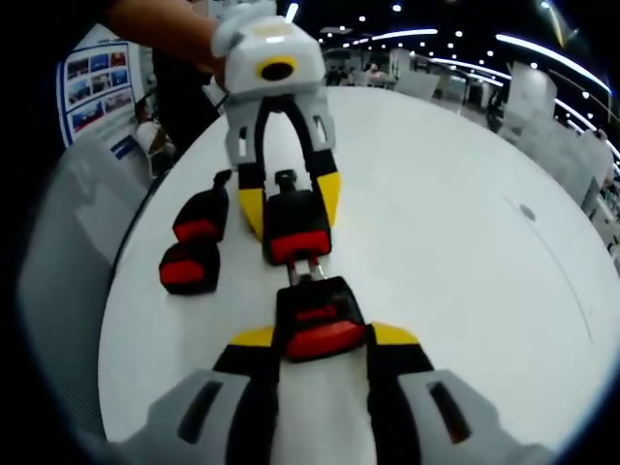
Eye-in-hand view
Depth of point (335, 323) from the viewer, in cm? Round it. 10
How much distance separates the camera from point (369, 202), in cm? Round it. 22
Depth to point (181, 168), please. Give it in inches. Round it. 13
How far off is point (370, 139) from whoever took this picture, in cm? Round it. 35
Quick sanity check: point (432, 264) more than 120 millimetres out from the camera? Yes.
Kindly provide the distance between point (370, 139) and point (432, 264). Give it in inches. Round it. 12
